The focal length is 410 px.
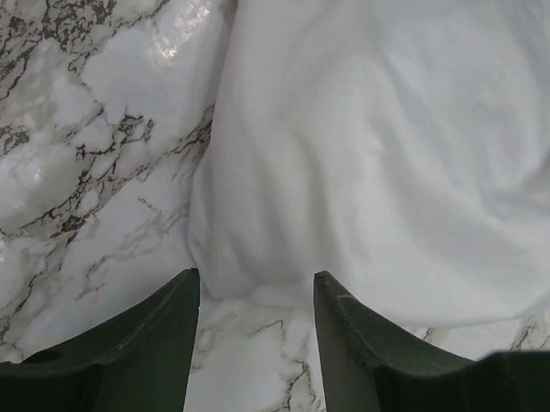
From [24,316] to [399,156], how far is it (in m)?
0.151

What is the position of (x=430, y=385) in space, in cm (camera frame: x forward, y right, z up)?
(4.3, 1.7, -1.9)

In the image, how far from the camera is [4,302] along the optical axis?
14.4cm

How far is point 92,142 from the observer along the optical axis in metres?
0.148

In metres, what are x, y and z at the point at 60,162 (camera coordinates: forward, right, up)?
(0.145, -0.076, 0.015)

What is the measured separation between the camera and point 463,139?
17.1 cm

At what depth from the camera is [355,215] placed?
15.8 centimetres

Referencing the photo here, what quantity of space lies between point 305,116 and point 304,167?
1.8cm

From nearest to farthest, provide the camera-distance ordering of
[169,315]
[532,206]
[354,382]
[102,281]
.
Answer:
[354,382]
[169,315]
[102,281]
[532,206]

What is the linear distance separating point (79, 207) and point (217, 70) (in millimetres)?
73

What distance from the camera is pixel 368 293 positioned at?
0.560 ft

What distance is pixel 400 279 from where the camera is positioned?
17.4cm

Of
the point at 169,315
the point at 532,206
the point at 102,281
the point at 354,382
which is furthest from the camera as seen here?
the point at 532,206

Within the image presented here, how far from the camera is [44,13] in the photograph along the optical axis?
0.450 feet

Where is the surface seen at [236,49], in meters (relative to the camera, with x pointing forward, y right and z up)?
(0.148, -0.014, 0.055)

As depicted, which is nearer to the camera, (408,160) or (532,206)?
(408,160)

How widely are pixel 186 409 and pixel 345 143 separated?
5.22 inches

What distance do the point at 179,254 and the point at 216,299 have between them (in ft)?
0.085

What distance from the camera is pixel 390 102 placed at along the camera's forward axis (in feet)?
0.504

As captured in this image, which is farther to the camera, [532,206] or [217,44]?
[532,206]

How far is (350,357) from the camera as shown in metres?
0.080

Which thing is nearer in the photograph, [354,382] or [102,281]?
[354,382]
